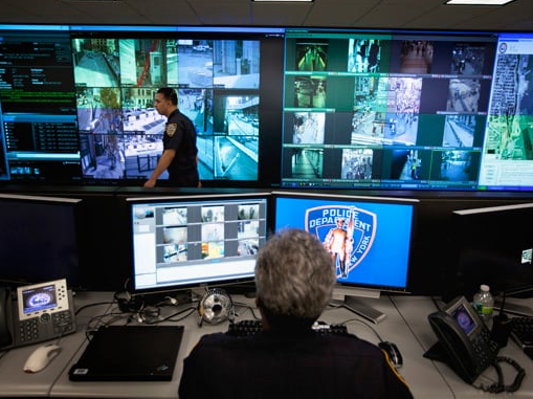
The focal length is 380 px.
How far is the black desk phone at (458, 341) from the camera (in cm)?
123.5
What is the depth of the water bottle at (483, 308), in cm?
151.2
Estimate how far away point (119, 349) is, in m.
1.258
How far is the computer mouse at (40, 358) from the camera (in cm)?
122.7
